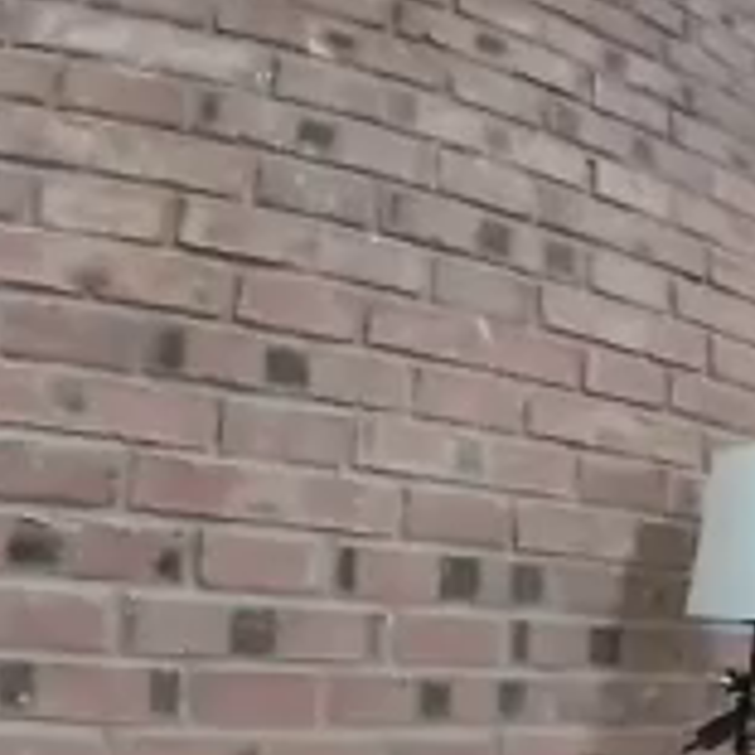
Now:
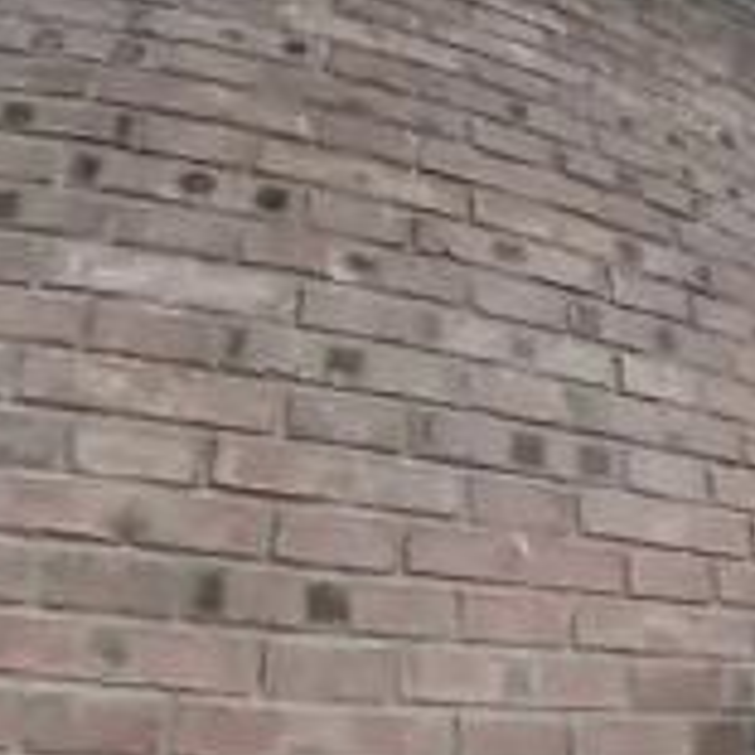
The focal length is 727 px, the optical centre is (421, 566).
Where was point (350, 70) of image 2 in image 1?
out of view
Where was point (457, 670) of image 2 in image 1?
[410, 443]
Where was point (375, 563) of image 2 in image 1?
[335, 332]
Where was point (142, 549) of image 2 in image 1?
[106, 303]
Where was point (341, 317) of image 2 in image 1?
[316, 90]
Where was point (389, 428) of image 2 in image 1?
[358, 202]
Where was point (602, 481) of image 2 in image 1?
[567, 278]
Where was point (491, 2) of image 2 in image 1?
out of view
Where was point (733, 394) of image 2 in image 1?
[705, 213]
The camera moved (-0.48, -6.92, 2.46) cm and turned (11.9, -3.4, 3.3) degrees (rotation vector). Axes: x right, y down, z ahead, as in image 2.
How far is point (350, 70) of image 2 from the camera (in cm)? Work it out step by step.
Match in image 1: out of view, so can't triangulate
Estimated depth ≈ 76.2 cm
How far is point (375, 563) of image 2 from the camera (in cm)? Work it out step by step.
Match in image 1: (335, 332)
Lens distortion: too large to triangulate
Estimated depth ≈ 64.7 cm
